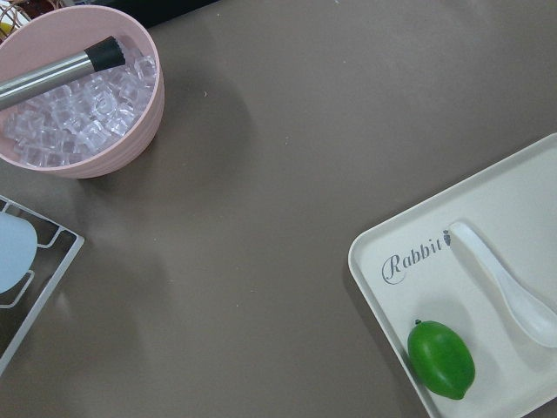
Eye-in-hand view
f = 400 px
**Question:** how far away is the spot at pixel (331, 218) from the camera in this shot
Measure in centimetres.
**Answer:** about 45.6 cm

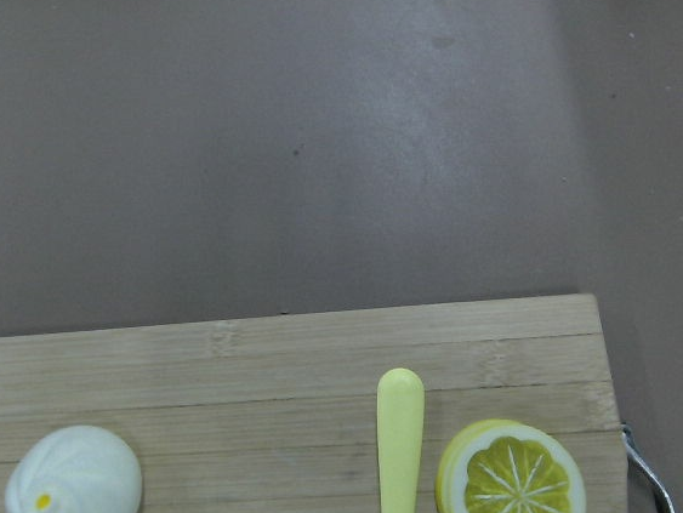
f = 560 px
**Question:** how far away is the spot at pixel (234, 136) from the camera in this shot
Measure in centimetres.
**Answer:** about 33.8 cm

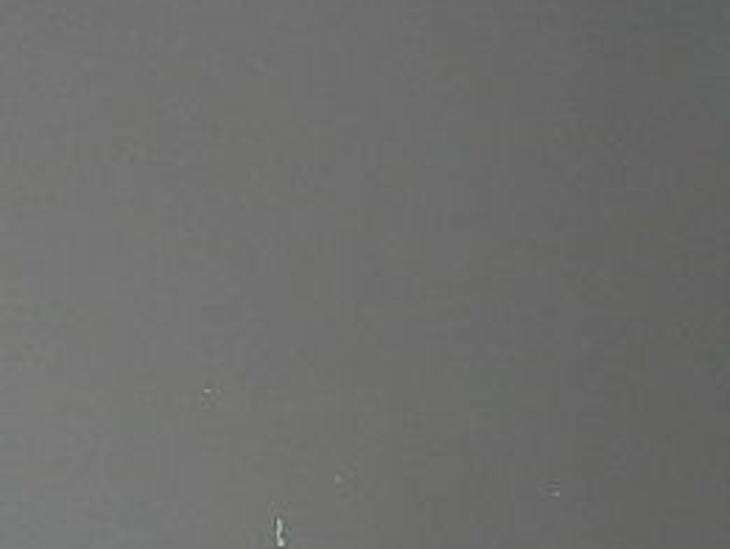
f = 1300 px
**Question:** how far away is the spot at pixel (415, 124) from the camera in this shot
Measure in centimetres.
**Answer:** about 36.4 cm

